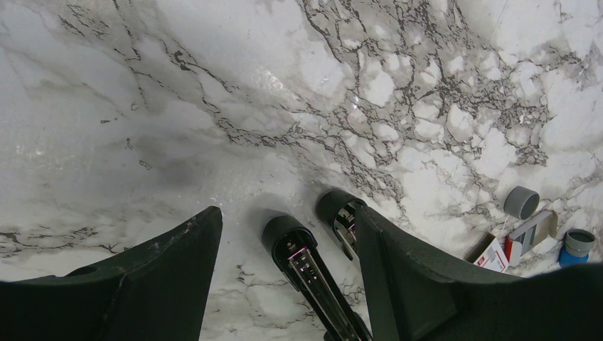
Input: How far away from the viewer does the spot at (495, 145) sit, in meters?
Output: 0.276 m
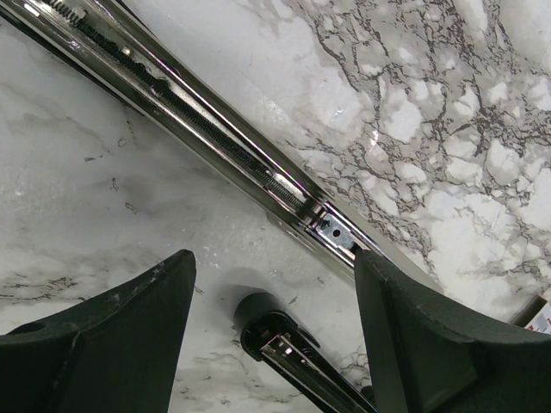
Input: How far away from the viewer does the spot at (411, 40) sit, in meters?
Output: 0.184 m
